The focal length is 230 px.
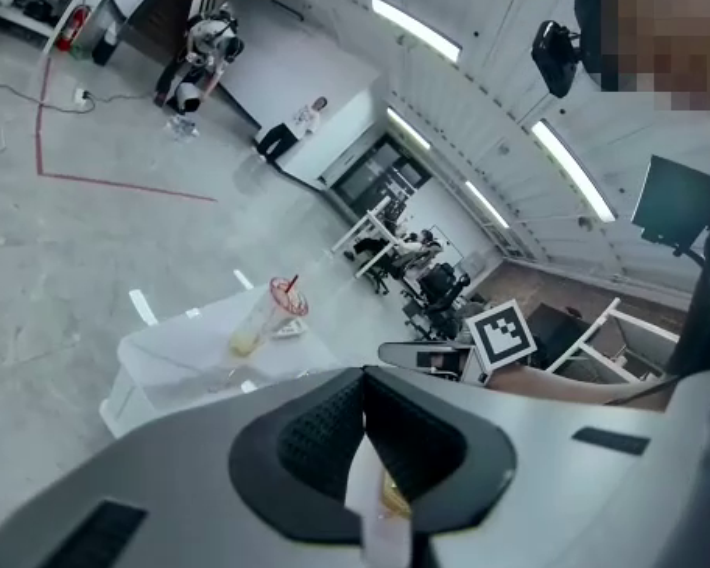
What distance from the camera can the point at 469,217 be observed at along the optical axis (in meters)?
4.321

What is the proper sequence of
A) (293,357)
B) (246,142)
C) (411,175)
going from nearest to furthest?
1. (293,357)
2. (246,142)
3. (411,175)

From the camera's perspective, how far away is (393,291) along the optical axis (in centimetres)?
427.7

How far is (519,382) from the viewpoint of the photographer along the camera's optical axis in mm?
242

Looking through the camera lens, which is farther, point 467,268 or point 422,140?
point 467,268

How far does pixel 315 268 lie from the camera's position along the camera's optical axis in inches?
93.78

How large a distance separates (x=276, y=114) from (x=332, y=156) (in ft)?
4.789

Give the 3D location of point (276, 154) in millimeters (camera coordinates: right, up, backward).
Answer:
(-1388, 2213, -3583)

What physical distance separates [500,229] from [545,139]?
113.90 inches

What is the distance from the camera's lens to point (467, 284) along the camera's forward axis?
10.635ft

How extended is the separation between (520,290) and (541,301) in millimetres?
693

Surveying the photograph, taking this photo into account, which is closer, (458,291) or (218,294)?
(218,294)

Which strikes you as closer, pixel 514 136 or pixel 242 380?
pixel 242 380

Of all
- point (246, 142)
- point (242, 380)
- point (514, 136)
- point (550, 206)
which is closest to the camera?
point (242, 380)

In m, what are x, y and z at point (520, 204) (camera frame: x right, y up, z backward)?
(2.940, 1.325, -3.472)

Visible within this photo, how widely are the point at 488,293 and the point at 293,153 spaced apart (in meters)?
4.855

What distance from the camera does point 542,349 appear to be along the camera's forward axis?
1.674 meters

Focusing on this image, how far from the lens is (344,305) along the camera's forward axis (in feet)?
7.734

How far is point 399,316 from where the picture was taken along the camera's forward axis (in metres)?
3.602

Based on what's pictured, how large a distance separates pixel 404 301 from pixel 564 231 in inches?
119.27

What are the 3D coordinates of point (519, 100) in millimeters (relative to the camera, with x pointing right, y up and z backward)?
(1818, 1947, -1767)

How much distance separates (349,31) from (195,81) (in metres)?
2.925

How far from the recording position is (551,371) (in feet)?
5.633
